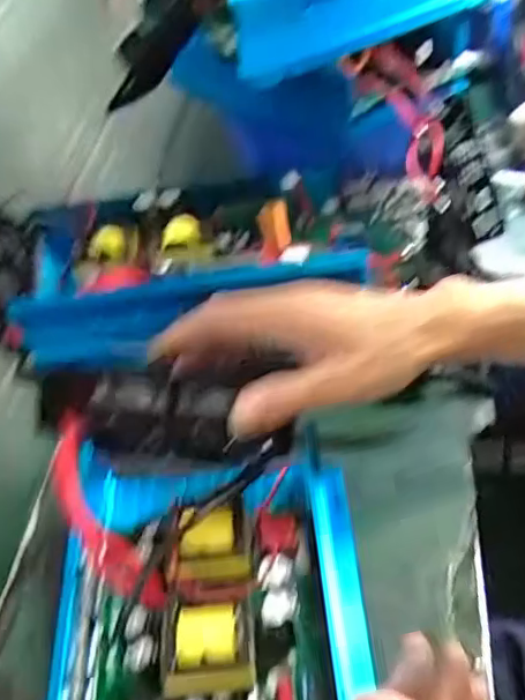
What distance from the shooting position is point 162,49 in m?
0.589

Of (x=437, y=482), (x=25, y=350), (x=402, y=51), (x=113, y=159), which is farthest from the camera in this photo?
(x=113, y=159)

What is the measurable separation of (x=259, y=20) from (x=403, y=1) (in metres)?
0.135

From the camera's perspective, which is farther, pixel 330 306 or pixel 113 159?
pixel 113 159

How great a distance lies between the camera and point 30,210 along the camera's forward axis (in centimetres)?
57.3

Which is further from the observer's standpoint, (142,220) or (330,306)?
(142,220)

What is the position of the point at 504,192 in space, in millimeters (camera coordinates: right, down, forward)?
(222, -142, 634)

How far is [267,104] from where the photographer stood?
1.784ft

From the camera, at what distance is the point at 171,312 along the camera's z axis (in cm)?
51.5

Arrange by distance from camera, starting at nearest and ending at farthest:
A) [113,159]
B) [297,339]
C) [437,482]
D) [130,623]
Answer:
[130,623] → [297,339] → [437,482] → [113,159]

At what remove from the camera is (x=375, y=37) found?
573mm

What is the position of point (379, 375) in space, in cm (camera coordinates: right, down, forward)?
(6.2, 1.4, 36.2)

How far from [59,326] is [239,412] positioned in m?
0.222

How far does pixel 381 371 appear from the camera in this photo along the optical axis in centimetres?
36.2

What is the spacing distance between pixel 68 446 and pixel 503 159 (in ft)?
1.641

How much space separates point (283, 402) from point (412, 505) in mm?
136

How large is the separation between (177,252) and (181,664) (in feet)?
1.086

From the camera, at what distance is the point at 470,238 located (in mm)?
564

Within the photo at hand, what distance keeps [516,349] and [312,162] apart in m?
0.283

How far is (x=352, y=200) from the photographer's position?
67.8cm

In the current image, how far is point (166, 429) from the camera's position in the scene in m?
0.359

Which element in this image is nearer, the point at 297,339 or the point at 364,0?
the point at 297,339

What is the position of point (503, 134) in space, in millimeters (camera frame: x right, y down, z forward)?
(235, -207, 682)
